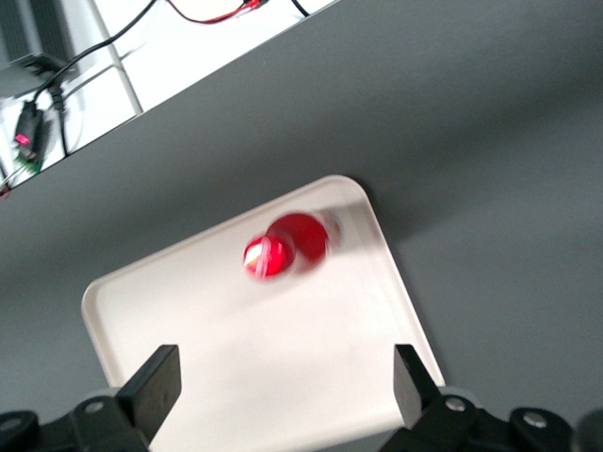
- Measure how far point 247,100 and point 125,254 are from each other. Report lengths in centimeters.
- Approximately 24.2 cm.
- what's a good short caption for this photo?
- robot gripper above a tray
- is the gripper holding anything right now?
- no, its jaws are empty
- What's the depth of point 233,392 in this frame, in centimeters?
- Its depth is about 43.2 cm.
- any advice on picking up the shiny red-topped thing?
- grip it gently around its sides so it doesn't slip or tip over.
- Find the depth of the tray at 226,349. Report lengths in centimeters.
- Depth: 43.1 cm.
